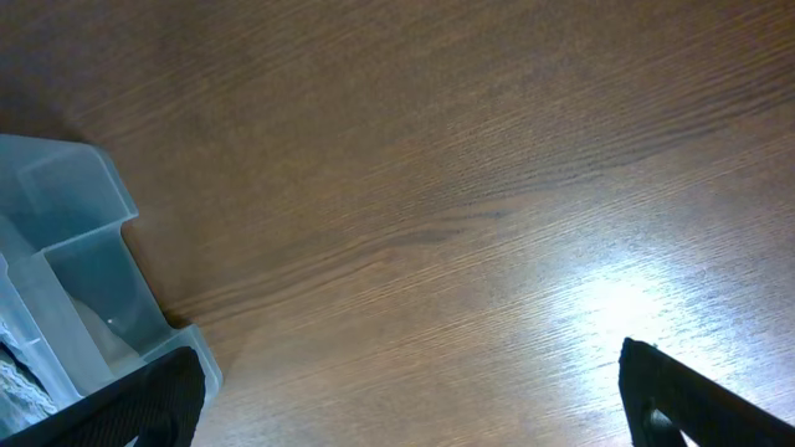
Give me the side offset to the container at <51, 308>, measured from the fingertips. Give it in centimetres. Tell me briefly. -> About 19.3 centimetres to the left, I think.
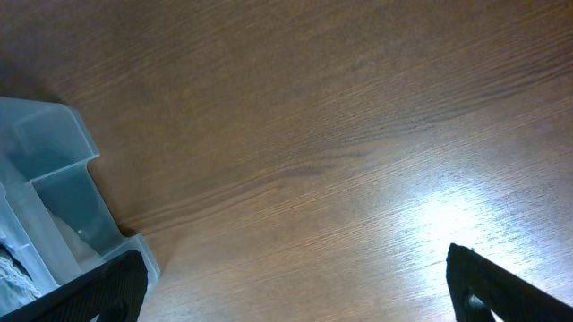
Give me the side offset to the container at <60, 233>, measured from the fingertips. Give it in centimetres. Tell me briefly. -> About 18.6 centimetres to the left, I think.
